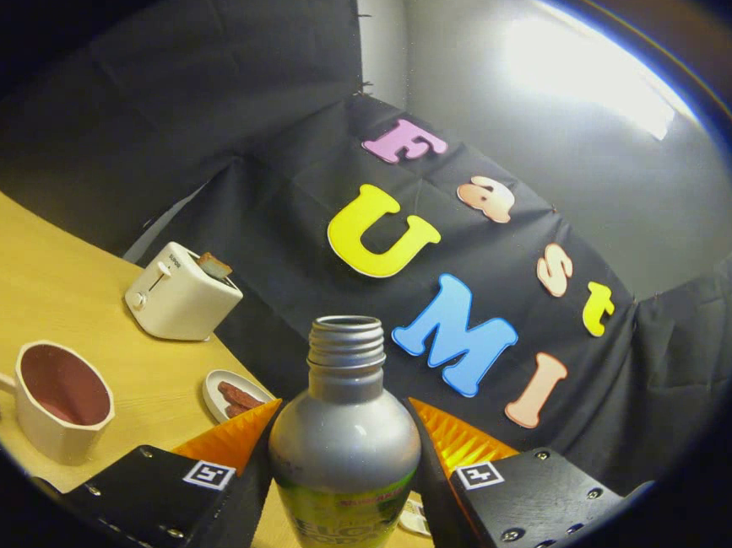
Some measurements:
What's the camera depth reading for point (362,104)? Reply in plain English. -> The range from the camera to point (362,104) is 47.0 in.
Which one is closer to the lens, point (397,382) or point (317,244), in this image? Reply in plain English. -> Checking point (397,382) against point (317,244), the one with less depth is point (397,382).
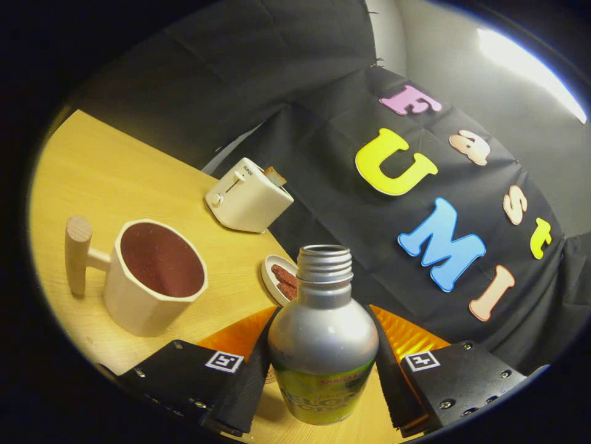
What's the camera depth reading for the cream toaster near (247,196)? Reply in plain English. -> The range from the camera to the cream toaster near (247,196) is 18.1 in.
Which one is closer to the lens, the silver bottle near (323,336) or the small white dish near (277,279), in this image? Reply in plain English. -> Checking the silver bottle near (323,336) against the small white dish near (277,279), the one with less depth is the silver bottle.
